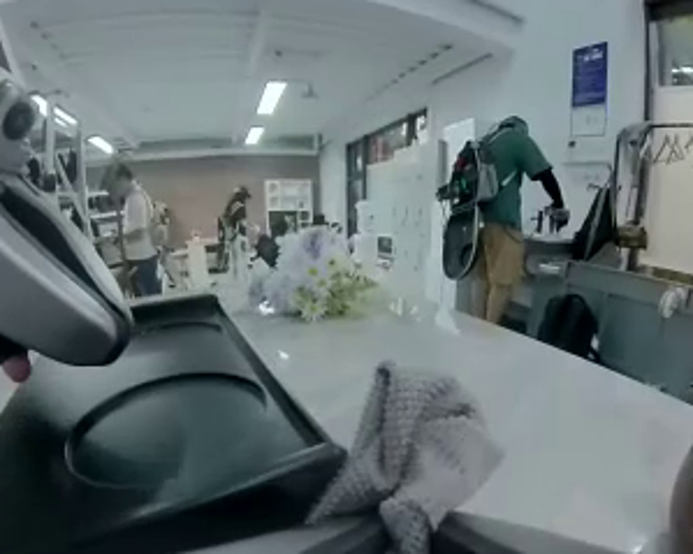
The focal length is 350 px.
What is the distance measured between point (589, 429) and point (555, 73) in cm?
293.5

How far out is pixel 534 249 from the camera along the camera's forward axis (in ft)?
7.30

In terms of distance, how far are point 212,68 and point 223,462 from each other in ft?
15.32

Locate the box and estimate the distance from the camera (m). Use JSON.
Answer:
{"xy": [137, 434], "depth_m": 0.125}

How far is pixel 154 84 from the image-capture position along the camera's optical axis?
3973 millimetres

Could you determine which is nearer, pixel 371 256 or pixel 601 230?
pixel 601 230

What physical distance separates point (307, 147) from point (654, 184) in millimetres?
5392

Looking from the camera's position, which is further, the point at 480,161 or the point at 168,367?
the point at 480,161

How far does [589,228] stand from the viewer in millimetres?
1879

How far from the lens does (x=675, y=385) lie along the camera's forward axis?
3.877ft

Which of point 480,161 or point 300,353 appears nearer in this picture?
point 300,353

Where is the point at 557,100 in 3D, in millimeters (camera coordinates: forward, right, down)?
(2219, 1481, -1364)

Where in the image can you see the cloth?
(411, 439)

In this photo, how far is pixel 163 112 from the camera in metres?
4.90

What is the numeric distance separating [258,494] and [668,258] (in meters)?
2.60

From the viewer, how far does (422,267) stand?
3.34 metres

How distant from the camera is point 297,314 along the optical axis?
499 millimetres

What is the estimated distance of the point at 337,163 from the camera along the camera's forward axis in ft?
19.20

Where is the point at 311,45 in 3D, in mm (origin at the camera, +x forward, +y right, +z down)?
(3368, -408, -2349)
